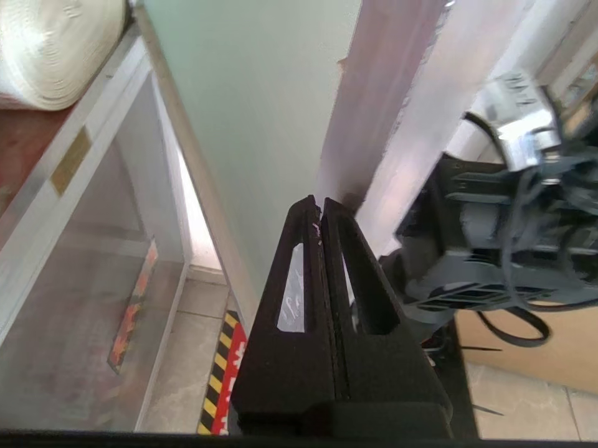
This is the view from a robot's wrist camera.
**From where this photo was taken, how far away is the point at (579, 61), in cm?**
71.7 cm.

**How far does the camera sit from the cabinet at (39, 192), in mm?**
435 mm.

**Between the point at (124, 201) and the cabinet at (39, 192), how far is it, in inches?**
9.4 in.

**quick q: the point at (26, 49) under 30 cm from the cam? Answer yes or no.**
No.

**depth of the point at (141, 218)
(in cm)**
77.7 cm.

